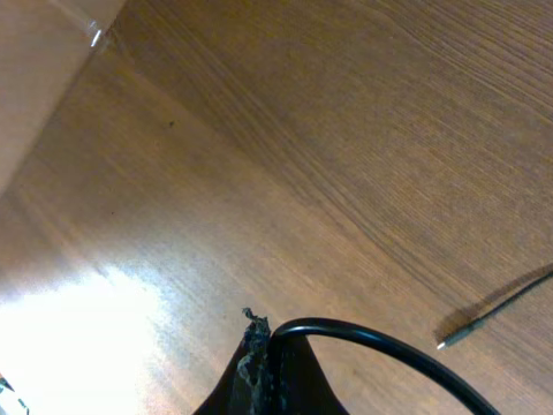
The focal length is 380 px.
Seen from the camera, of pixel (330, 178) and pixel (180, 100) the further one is pixel (180, 100).
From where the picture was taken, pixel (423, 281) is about 12.3 inches away.
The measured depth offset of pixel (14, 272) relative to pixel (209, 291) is 3.1 inches.
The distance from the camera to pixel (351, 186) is 13.2 inches.
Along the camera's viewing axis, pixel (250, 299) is 14.1 inches out.
